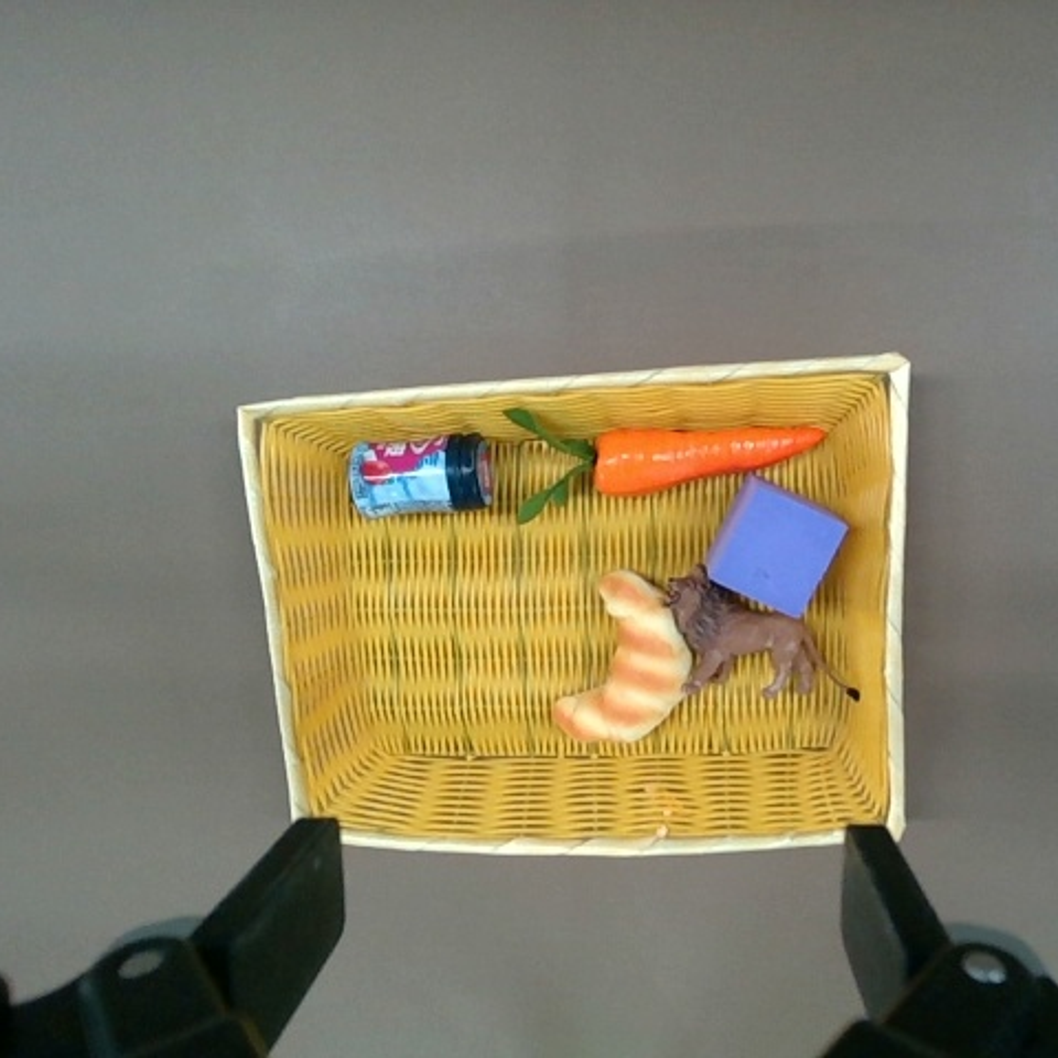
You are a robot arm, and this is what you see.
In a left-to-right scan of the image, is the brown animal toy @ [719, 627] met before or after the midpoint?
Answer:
After
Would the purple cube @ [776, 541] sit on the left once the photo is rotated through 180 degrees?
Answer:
Yes
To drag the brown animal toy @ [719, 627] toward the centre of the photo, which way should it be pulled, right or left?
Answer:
Left
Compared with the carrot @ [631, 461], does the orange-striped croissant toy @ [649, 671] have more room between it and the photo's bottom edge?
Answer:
No
